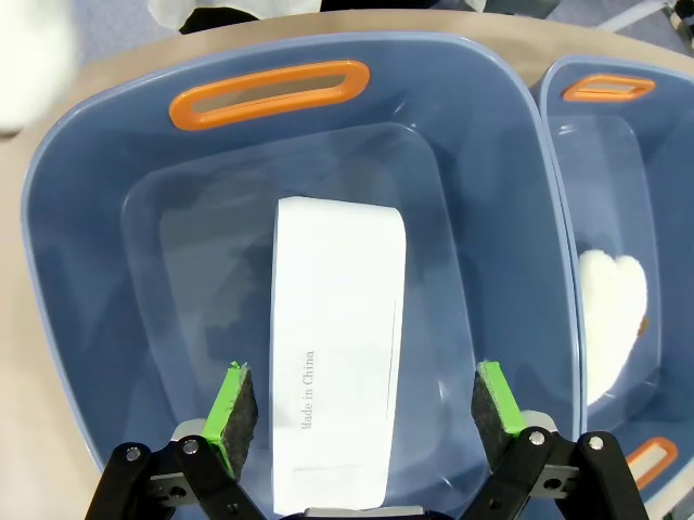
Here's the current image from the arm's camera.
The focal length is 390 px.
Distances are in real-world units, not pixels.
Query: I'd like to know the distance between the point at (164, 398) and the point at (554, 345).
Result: Somewhere around 20 cm.
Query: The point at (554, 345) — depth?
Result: That's 16 cm.
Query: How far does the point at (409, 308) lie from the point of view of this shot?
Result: 22 cm, roughly.
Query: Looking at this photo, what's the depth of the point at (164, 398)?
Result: That's 19 cm.
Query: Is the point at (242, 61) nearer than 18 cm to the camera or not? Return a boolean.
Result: True
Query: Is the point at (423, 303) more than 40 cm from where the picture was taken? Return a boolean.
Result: False
